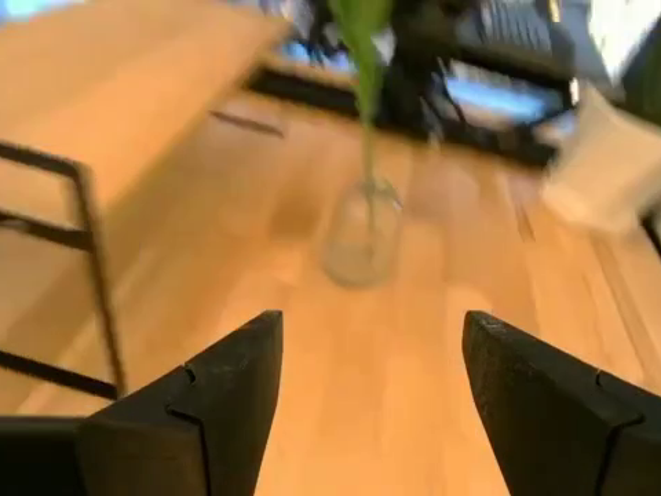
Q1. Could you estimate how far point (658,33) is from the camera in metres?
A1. It's 0.486 m away.

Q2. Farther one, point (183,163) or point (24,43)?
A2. Point (183,163) is the farther one.

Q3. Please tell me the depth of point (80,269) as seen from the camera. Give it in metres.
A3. It's roughly 0.376 m from the lens.

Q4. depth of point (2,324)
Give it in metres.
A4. 0.323 m, roughly.

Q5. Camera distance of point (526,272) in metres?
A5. Roughly 0.493 m from the viewpoint.

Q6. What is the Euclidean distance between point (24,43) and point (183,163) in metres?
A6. roughly 0.206 m

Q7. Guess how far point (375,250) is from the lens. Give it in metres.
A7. It's 0.471 m away.

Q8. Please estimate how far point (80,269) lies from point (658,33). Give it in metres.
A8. 0.630 m or so.

